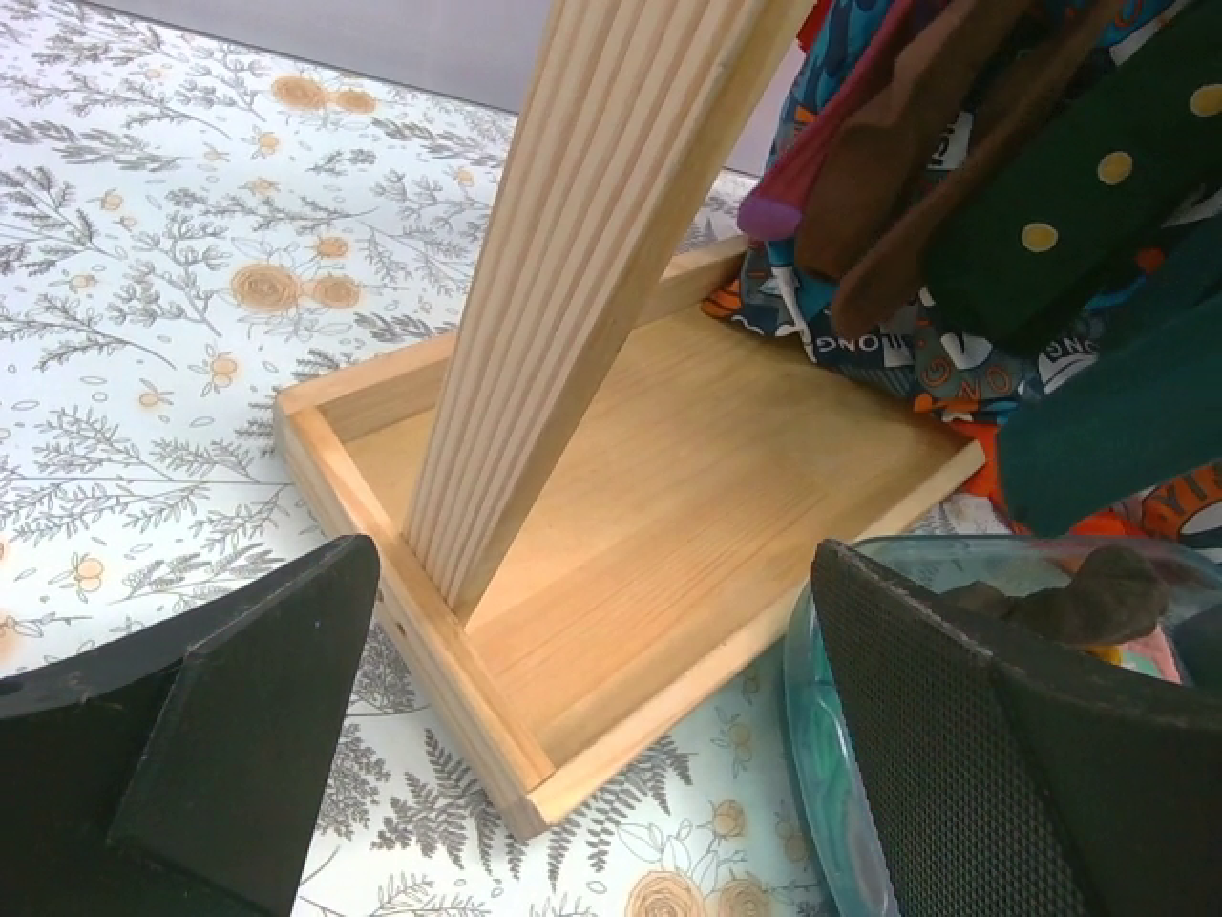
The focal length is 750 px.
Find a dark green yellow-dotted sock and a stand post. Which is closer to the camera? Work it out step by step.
Dark green yellow-dotted sock: at (1070, 213), depth: about 40.0 cm
Stand post: at (575, 287), depth: about 18.0 cm
Comparison: 18.0 < 40.0
Closer: stand post
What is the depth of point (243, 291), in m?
0.450
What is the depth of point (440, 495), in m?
0.292
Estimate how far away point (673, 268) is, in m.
0.513
